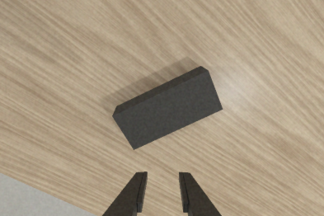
The lateral offset of the block from the gripper fingertips is 5 millimetres to the right.
The block appears at a camera distance of 234 millimetres.
For the arm to point straight at the block, its up/down shift in the gripper's own frame is 26 millimetres up.
